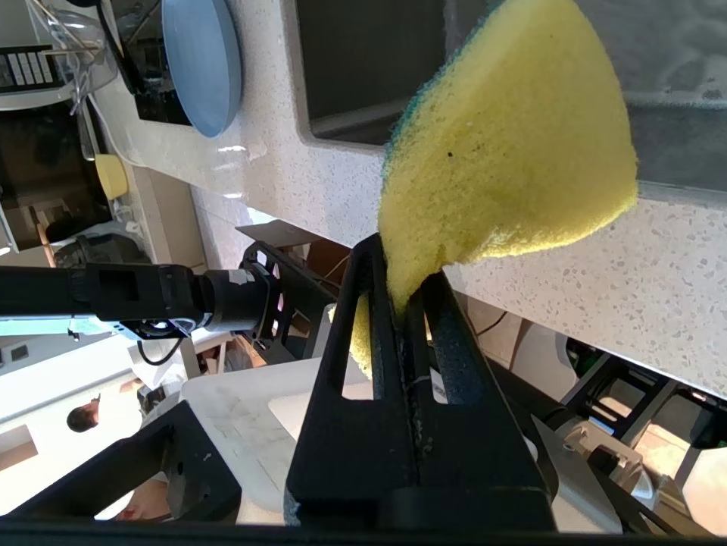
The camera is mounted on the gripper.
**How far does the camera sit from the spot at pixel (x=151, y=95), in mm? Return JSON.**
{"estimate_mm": 875}

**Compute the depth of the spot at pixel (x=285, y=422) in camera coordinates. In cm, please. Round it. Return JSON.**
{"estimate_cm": 37}

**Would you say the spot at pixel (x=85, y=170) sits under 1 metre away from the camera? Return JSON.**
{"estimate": false}

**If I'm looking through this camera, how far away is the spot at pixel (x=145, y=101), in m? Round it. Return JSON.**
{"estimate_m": 0.90}

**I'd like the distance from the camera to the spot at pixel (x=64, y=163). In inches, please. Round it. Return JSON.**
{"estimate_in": 50}

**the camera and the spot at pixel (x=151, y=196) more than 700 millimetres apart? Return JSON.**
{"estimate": true}

